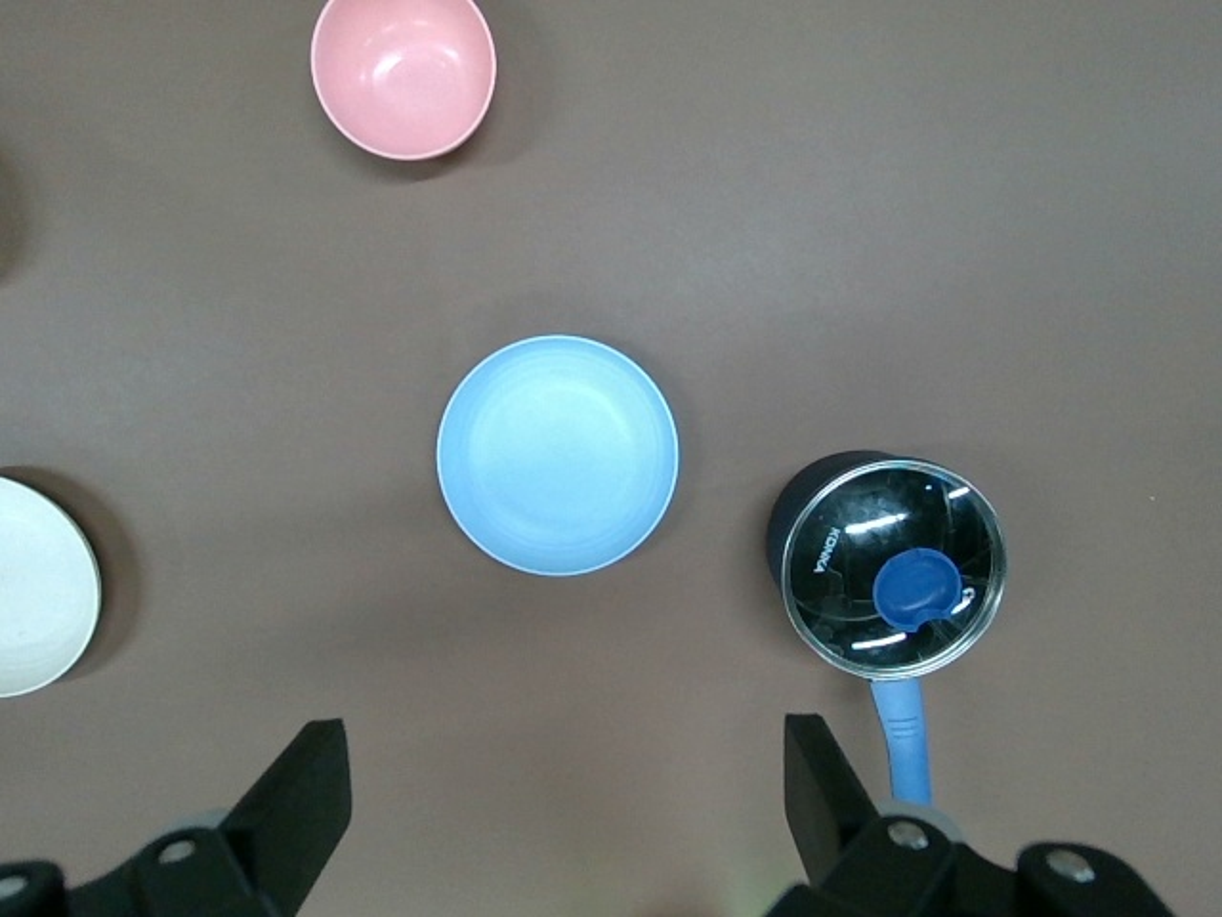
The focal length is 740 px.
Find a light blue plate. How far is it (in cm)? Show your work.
Position in the image: (558, 457)
Endpoints: (436, 455), (678, 455)
Size in the image = 678 - 436 = 242 px
Physical size: about 19.9 cm
Depth = focal length * physical size / size in the image = 740 * 19.9 / 242 = 60.9 cm
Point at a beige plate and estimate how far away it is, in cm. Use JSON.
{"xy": [39, 583], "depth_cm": 62.3}
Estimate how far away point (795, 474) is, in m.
0.633
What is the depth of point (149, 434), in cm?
63.3
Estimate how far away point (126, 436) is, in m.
0.633
